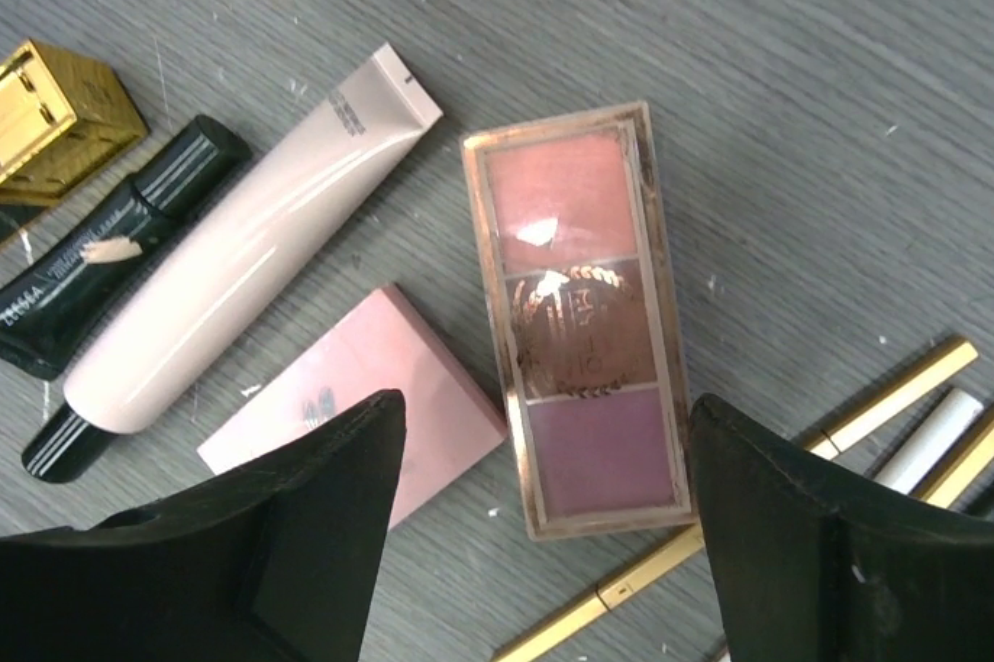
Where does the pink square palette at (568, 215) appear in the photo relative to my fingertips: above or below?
above

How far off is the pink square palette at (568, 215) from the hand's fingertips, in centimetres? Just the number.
4.8

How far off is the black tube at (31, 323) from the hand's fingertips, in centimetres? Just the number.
14.4

